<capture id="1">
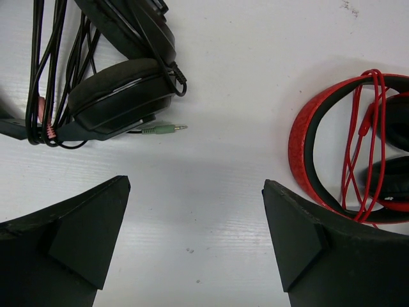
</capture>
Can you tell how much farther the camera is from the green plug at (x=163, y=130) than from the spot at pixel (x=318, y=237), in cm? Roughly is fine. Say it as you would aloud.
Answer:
Eighteen centimetres
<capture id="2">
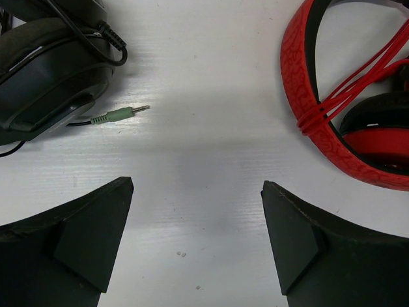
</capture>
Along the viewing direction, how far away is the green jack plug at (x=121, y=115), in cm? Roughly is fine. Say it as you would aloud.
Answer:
Twenty-one centimetres
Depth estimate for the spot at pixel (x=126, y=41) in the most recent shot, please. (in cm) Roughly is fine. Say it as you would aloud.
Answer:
Twenty-one centimetres
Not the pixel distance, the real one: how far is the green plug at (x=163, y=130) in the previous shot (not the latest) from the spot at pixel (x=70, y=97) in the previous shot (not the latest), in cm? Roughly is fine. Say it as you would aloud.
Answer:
Nine centimetres
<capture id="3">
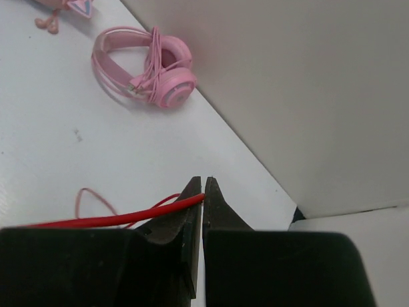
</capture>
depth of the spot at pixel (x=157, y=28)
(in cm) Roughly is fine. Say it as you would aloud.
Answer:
Fifty-six centimetres
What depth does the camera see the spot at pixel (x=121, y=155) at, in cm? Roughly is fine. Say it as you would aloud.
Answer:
Fifty-three centimetres
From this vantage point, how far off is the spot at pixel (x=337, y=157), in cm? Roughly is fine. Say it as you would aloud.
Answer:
Fifty-nine centimetres
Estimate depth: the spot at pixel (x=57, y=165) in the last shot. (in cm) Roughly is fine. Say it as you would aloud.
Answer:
Forty-six centimetres
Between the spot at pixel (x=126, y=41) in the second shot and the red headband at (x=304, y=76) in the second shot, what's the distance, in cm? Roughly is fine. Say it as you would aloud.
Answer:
Fourteen centimetres
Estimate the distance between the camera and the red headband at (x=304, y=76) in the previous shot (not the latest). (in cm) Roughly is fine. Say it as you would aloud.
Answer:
Eighteen centimetres
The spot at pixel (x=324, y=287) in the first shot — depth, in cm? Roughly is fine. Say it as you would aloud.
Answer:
Eight centimetres
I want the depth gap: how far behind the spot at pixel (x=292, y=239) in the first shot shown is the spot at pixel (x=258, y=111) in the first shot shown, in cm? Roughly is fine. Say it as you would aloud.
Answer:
Eighteen centimetres
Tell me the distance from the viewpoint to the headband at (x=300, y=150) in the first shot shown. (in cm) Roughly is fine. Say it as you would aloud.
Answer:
Twenty-six centimetres
